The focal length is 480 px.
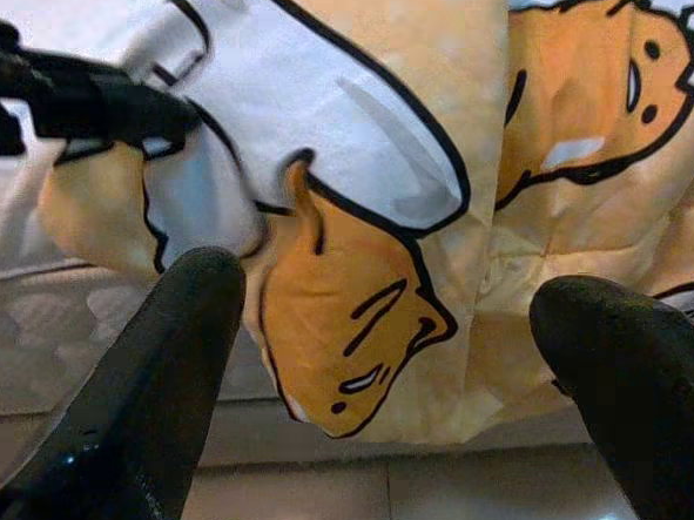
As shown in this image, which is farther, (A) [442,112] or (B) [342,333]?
(B) [342,333]

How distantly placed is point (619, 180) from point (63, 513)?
0.944ft

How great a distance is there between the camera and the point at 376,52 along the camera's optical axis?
0.210 m

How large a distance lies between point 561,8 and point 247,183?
0.204 meters

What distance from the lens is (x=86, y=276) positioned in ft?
1.139

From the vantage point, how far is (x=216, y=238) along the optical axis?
267 millimetres

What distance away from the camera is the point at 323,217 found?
22.7 centimetres

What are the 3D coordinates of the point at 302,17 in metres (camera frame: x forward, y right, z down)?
(0.230, -0.022, -0.119)

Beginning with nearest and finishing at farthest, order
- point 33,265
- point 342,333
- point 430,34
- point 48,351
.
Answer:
point 430,34 → point 342,333 → point 33,265 → point 48,351

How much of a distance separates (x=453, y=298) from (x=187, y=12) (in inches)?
8.33

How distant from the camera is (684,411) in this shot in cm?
6.4

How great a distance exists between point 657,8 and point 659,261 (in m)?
0.143

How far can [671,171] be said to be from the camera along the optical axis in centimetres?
25.5

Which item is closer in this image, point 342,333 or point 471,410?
point 342,333

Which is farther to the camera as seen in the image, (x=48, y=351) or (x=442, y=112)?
(x=48, y=351)

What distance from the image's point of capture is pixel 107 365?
6.3 centimetres

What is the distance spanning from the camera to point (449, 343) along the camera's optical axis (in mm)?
279

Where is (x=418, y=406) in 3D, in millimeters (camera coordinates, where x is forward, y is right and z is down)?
(306, 46, 95)

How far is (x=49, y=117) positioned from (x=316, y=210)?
0.117m

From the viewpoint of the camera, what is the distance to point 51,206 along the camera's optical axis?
0.277 metres

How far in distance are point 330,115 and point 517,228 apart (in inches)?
5.39

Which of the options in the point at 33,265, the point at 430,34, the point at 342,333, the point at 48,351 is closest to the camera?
the point at 430,34

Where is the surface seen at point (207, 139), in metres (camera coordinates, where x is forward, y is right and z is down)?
(0.250, -0.074, -0.064)
